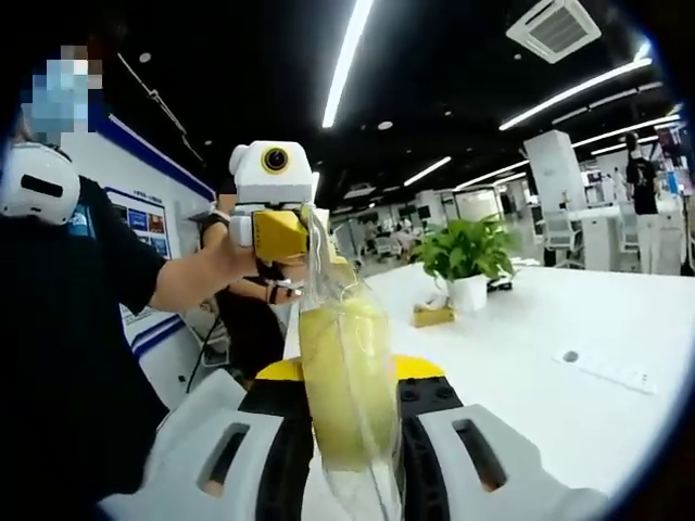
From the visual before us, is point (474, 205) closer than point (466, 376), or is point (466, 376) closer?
point (466, 376)

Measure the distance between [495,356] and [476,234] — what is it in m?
0.370

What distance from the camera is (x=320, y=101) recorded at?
91.83 inches

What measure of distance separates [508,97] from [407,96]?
168.3 centimetres

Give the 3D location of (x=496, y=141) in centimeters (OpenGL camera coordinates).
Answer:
(318.6, 247.7, -374.7)

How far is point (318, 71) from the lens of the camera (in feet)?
5.848

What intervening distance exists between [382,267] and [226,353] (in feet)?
13.613

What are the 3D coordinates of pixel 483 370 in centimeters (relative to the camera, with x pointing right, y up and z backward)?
(28.5, -24.2, -38.1)

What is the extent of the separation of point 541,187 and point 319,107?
15.858 feet

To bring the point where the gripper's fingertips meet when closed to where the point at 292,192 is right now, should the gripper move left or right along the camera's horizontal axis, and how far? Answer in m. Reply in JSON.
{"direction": "left", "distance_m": 0.064}

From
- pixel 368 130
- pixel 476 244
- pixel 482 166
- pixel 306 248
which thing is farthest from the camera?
pixel 482 166

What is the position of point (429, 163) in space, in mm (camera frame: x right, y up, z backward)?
(1827, 2116, -4702)

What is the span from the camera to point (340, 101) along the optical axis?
213.5 centimetres

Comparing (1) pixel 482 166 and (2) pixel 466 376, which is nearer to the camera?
(2) pixel 466 376

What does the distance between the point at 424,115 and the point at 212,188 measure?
3559 millimetres

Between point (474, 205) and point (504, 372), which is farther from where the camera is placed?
point (474, 205)

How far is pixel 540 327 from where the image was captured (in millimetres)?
424

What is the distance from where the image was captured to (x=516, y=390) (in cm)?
28.1

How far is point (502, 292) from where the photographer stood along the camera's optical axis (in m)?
0.738

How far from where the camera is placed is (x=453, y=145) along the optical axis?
398.1cm

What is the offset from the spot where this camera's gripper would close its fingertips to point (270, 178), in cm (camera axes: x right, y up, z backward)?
(-8.1, 12.5, -6.2)

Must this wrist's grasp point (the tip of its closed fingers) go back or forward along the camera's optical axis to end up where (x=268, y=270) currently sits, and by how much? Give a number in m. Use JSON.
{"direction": "forward", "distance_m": 0.110}

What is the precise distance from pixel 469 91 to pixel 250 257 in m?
3.511

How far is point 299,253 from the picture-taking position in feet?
0.330

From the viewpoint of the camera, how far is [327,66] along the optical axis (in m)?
1.738

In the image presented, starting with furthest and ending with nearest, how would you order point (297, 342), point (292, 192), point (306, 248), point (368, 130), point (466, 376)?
1. point (368, 130)
2. point (297, 342)
3. point (466, 376)
4. point (292, 192)
5. point (306, 248)

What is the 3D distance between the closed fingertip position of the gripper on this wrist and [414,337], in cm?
58.8
